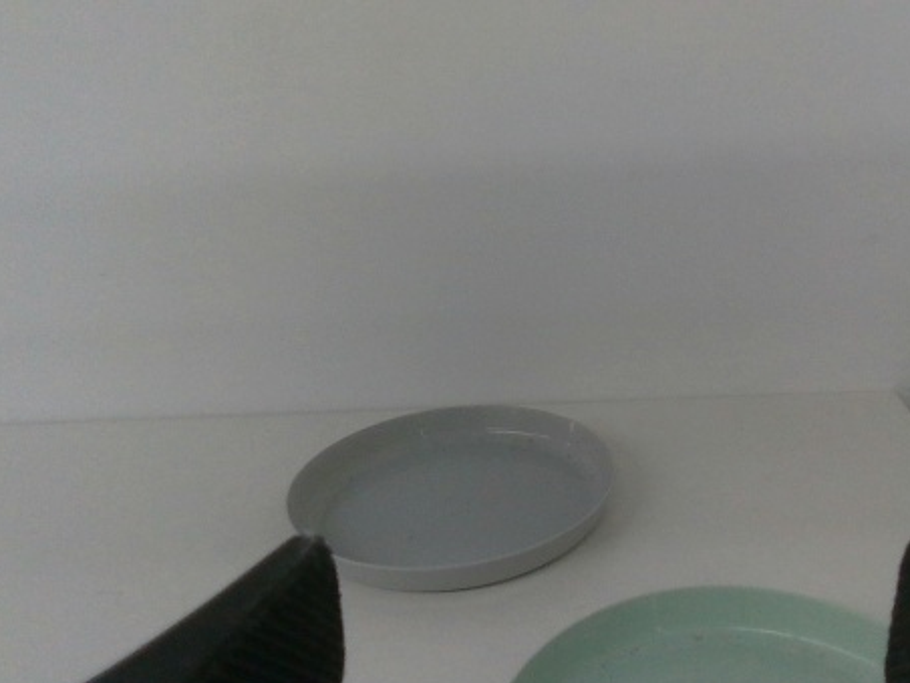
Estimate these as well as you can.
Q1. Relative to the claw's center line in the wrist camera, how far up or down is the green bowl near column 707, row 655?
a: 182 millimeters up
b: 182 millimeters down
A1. b

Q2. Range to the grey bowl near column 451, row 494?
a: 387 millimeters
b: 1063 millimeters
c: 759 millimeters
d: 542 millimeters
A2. d

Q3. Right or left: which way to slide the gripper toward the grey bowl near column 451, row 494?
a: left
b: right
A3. a

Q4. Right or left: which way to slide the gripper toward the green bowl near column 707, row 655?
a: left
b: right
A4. b

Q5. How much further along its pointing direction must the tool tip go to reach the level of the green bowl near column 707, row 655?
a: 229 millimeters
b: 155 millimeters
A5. a

